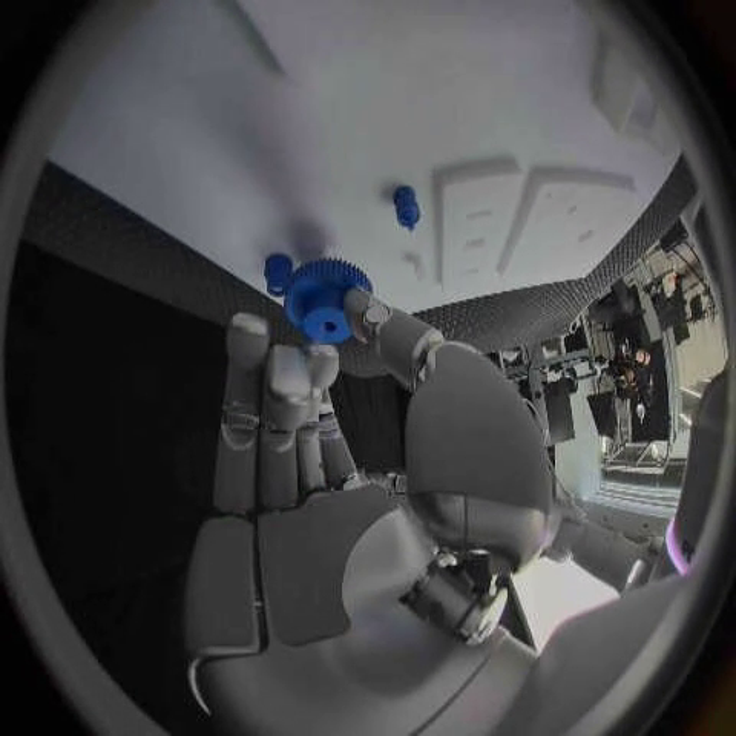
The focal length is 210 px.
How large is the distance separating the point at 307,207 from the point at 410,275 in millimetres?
112

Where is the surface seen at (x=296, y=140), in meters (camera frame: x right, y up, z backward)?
(-0.030, 0.084, -0.071)

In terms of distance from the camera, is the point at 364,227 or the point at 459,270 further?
the point at 459,270

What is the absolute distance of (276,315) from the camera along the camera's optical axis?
0.23 metres

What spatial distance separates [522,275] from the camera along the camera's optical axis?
0.18 m

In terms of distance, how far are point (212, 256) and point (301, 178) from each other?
0.292 feet

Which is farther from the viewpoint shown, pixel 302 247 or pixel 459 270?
pixel 459 270

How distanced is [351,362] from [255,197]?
1.321ft

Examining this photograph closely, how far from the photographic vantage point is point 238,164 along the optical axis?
73 mm

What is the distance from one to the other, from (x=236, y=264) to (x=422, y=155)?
14.3 centimetres

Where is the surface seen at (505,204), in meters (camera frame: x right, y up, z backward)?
(0.094, 0.086, -0.100)

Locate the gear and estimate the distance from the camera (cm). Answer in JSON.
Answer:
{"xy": [322, 296], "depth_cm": 11.5}

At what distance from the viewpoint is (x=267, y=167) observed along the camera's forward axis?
3.13 inches

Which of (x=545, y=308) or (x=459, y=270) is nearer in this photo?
(x=459, y=270)

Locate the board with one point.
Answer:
(384, 94)

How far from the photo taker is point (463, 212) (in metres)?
0.11

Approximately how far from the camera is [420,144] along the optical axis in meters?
0.08

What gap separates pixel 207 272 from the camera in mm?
139

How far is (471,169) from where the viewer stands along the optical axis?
0.279ft
